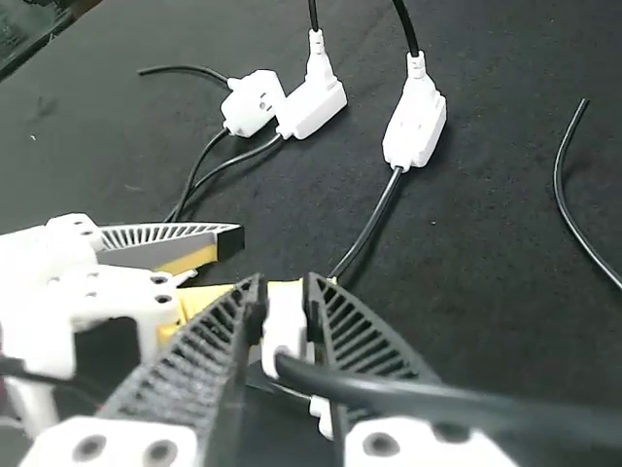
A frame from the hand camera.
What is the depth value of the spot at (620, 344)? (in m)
0.198 m.
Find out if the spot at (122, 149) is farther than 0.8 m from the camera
No.
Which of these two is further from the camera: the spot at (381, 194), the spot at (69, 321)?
The spot at (381, 194).
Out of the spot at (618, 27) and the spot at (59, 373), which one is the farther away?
The spot at (618, 27).
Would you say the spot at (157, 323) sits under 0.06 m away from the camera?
No.
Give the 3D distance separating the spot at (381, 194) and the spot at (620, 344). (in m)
0.144 m.
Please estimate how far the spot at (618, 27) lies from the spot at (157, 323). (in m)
0.355 m.
